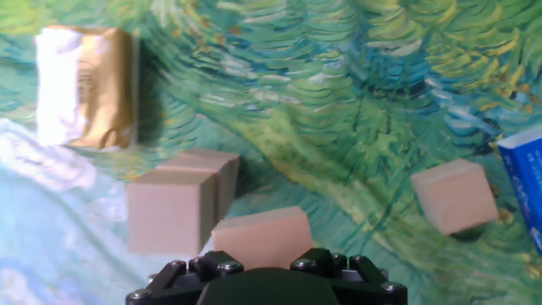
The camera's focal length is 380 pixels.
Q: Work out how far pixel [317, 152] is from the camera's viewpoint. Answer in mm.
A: Estimated at 461 millimeters.
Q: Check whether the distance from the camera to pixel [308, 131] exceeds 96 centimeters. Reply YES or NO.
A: NO
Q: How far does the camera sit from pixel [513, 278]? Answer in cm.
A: 46.3 centimeters, roughly.
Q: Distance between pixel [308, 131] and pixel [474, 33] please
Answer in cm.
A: I get 21.6 centimeters.
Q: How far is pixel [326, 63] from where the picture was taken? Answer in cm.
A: Close to 44.7 centimeters.
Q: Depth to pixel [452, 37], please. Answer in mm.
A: The depth is 436 millimeters.
